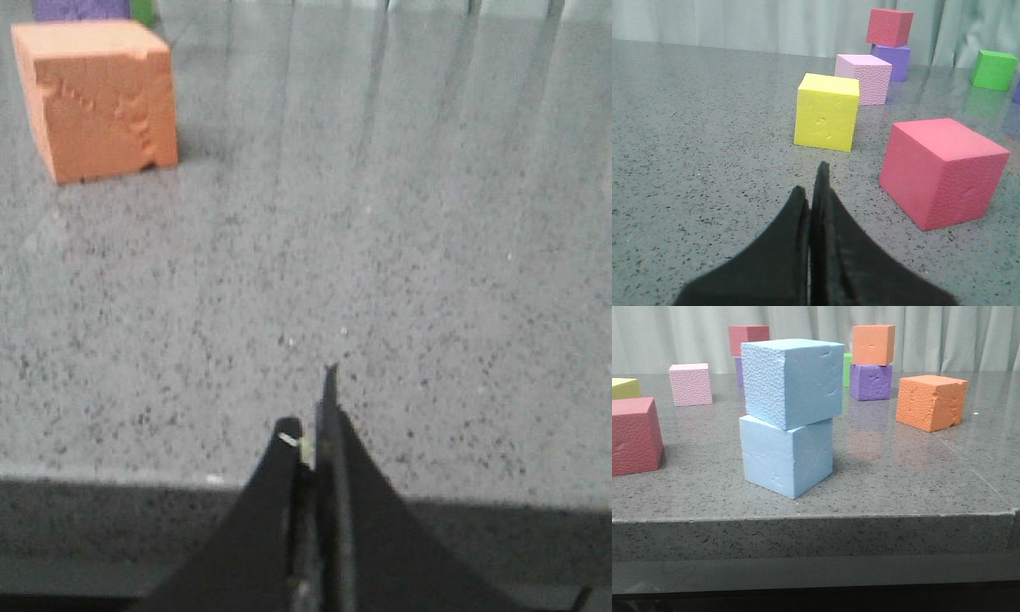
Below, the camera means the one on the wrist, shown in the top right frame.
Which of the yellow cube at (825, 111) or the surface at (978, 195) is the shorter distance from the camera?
The surface at (978, 195)
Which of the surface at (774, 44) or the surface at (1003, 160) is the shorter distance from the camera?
The surface at (1003, 160)
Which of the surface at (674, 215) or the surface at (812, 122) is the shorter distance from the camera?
The surface at (674, 215)
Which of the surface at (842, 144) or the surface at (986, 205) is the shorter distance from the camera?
The surface at (986, 205)
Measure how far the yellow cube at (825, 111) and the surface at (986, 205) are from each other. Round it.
16 cm
